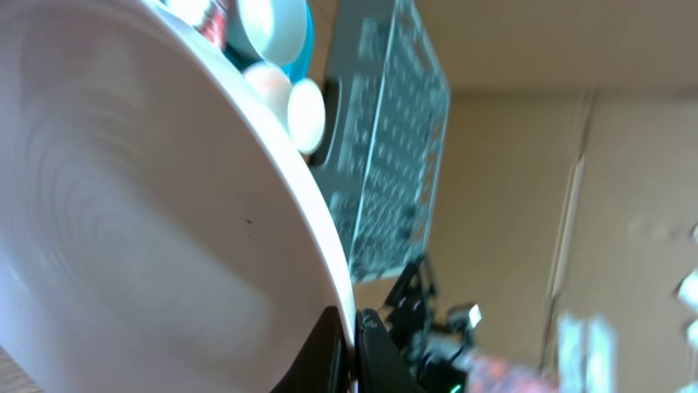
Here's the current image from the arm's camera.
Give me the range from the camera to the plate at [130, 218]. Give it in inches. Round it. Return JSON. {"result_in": 5}
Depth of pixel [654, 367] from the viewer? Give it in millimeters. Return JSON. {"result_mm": 812}
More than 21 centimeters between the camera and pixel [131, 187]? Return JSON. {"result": false}
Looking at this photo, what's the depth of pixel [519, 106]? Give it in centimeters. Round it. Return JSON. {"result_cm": 103}
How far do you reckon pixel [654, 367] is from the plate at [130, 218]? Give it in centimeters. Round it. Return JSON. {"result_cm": 111}
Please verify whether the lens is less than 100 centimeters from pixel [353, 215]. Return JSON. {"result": true}
